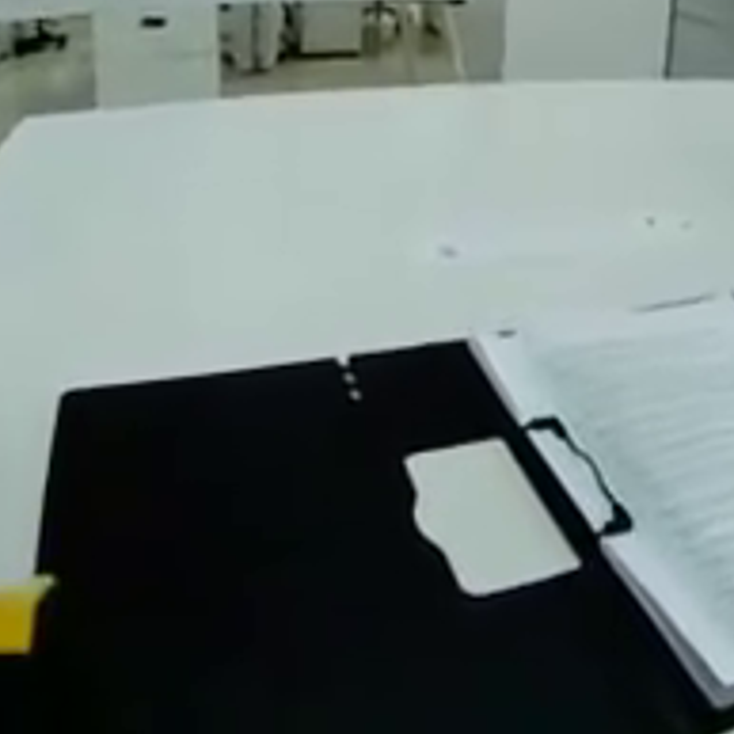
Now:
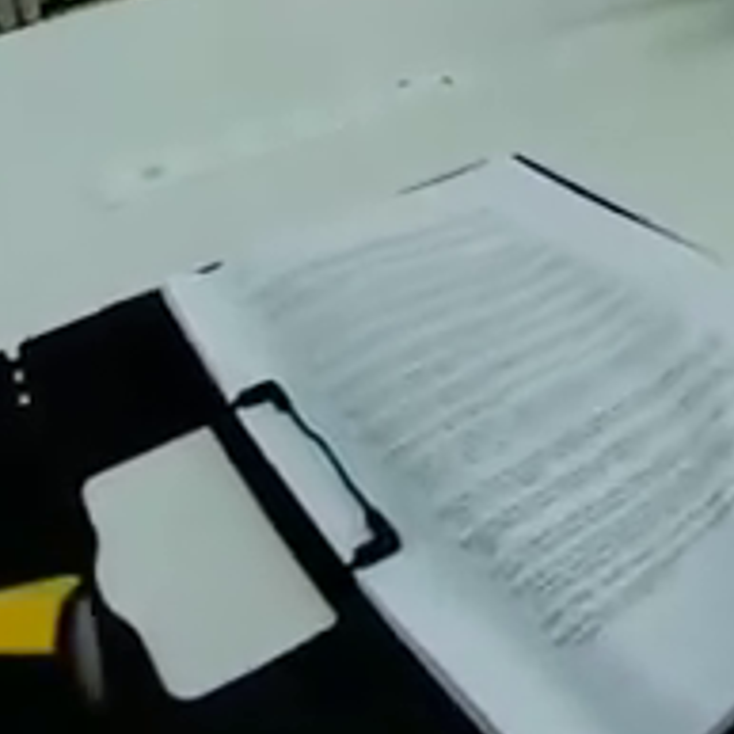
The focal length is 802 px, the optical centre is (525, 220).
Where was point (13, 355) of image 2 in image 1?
[343, 363]
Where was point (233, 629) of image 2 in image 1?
[509, 560]
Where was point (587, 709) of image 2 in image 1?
[732, 634]
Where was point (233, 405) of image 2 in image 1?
[525, 427]
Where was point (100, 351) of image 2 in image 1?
[417, 373]
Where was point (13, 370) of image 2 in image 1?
[344, 373]
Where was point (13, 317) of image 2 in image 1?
[340, 335]
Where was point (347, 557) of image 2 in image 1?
[597, 528]
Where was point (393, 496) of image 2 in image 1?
[632, 498]
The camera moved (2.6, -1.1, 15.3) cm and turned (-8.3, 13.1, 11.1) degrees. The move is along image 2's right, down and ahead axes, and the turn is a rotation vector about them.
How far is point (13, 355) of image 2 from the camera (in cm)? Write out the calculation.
Same point in image 1: (343, 363)
Lens distortion: too large to triangulate
Depth by eye: about 31.6 cm
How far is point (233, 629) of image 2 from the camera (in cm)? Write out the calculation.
Same point in image 1: (509, 560)
Lens distortion: too large to triangulate
Depth by eye: about 20.4 cm
